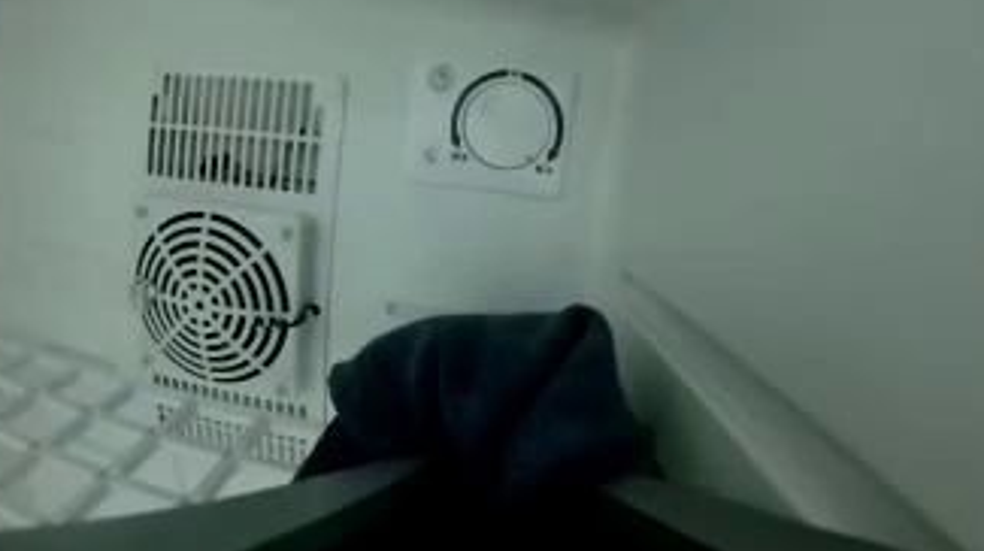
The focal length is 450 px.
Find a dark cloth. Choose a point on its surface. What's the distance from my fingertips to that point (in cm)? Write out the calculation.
Where the fingertips would meet: pixel (473, 448), depth ≈ 10.7 cm
Dark cloth: pixel (488, 389), depth ≈ 10.1 cm
Forward = object depth − fingertip depth = 10.1 − 10.7 = -0.6 cm
Right of the fingertips ≈ 0.4 cm
Down from the fingertips ≈ -1.8 cm
Distance = √(forward² + right² + down²) = √((-0.6)² + 0.4² + (-1.8)²) = 1.9 cm
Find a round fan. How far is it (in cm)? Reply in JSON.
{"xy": [219, 298], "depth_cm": 18.1}
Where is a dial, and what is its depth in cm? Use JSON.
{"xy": [507, 119], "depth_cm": 18.3}
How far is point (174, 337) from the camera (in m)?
0.18
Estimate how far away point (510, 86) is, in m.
0.18
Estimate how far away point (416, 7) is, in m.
0.17
